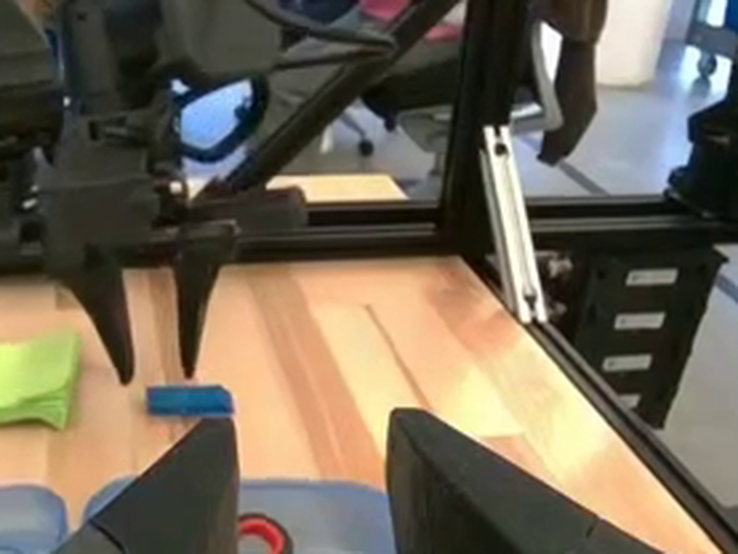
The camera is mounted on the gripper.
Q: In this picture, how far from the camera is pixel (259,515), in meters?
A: 0.389m
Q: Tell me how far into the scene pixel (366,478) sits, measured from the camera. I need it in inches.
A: 17.8in
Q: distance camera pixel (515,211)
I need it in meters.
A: 0.664m
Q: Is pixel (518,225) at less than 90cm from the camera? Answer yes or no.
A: yes
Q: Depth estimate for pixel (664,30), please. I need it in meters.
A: 4.351m
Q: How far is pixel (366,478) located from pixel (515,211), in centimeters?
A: 28.2cm
